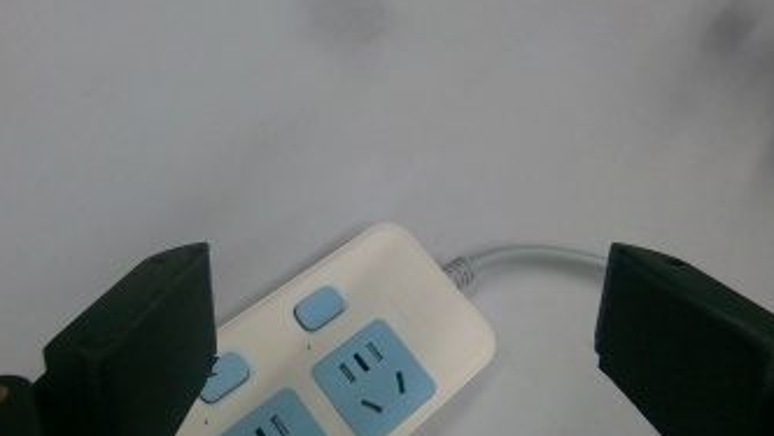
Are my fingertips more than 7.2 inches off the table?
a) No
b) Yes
a
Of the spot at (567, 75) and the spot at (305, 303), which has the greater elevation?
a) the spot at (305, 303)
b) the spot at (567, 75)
a
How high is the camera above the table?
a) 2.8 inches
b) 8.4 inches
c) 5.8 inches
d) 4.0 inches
b
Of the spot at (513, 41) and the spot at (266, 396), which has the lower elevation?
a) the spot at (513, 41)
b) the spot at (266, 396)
a
